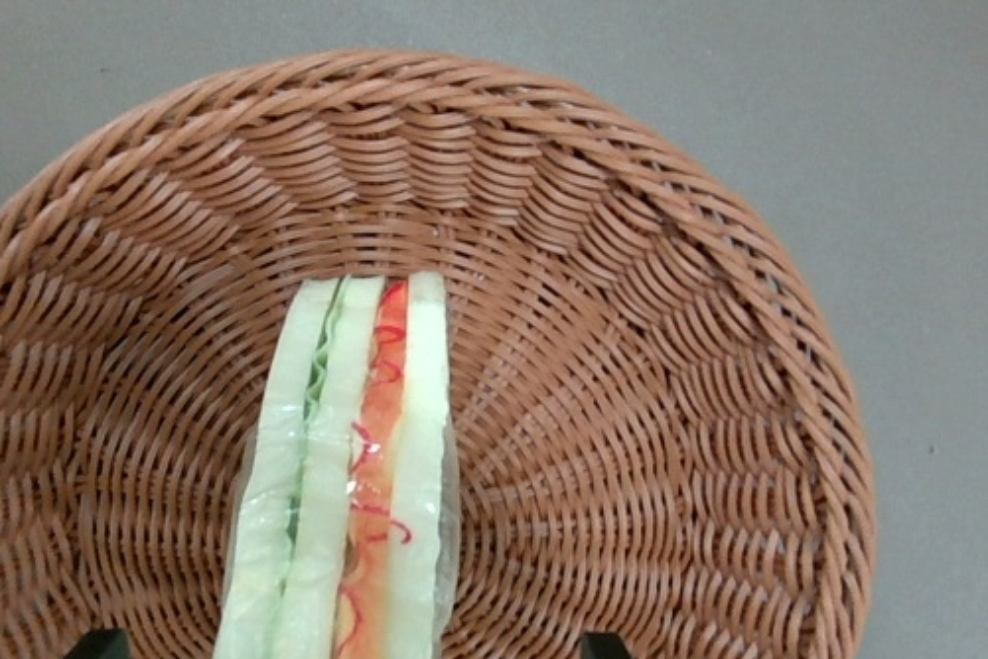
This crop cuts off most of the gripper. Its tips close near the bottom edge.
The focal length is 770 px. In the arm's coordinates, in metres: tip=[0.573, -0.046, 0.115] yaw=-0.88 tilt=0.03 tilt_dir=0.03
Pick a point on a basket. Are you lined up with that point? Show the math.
Basket: at (669, 486)
Going straight down, the gripper lands at: (362, 633)
Gap right in the image ≈ 0.102 m
Gap up in the image ≈ 0.006 m
Image right, in the arm's axes = (cos(yaw), sin(yaw)) = (cos(-0.88), sin(-0.88)) = (0.637, -0.771)
Image up, in the arm's axes = (-sin(yaw), cos(yaw)) = (0.771, 0.637)
Move = gap right × image right + gap up × image up = 0.102 × (0.637, -0.771) + 0.006 × (0.771, 0.637) = (0.070, -0.075) m
Goal = tip + move = (0.573, -0.046) + (0.070, -0.075) = (0.643, -0.121) m
Length of the move = √(0.070² + (-0.075)²) = 0.103 m
Lined up (within 0.02 m)? 0.103 ≥ 0.02, so no
